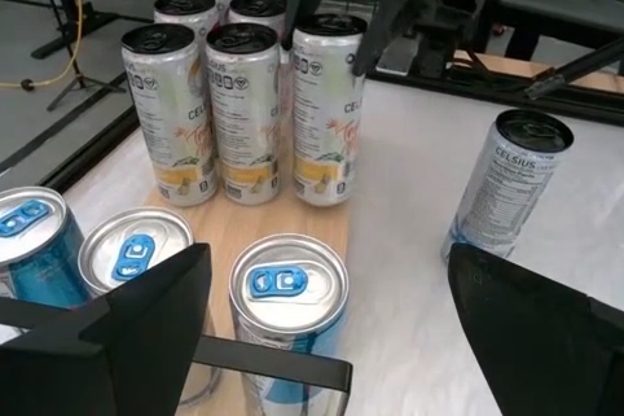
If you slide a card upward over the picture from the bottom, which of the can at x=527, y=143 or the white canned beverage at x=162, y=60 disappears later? The white canned beverage.
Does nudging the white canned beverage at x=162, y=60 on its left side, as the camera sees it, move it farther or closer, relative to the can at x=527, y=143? Closer.
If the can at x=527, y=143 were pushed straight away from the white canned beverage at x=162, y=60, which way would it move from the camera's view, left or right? Right.
